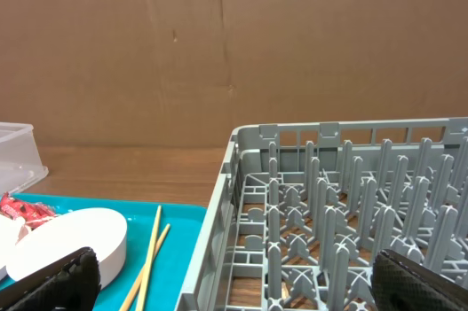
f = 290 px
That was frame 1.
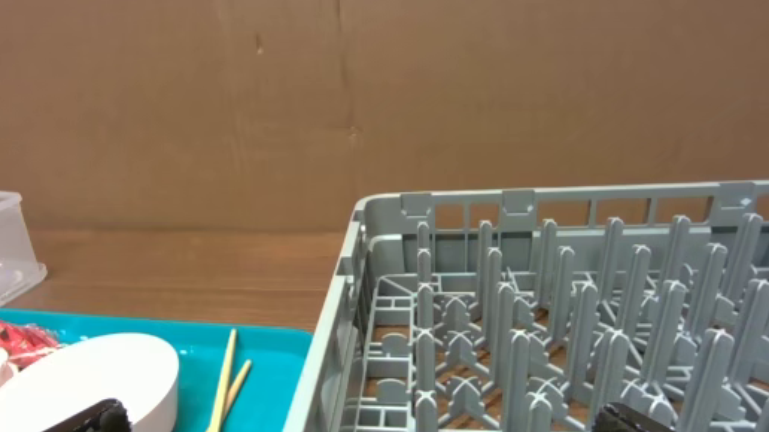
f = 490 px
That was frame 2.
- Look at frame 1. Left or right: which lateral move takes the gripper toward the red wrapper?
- Left
